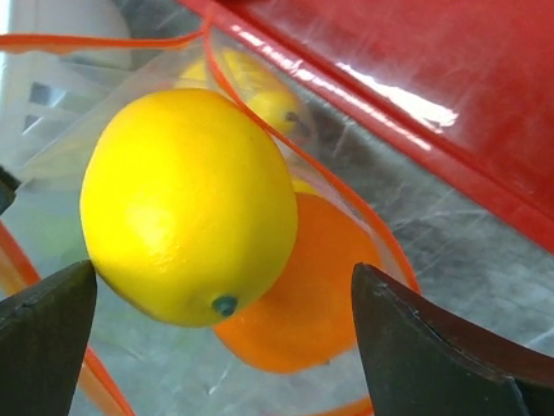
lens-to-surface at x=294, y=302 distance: 7 inches
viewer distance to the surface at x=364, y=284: 5 inches
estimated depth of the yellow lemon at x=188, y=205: 5 inches
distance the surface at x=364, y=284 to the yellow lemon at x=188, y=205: 2 inches
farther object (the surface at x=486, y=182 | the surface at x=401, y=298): The surface at x=486, y=182
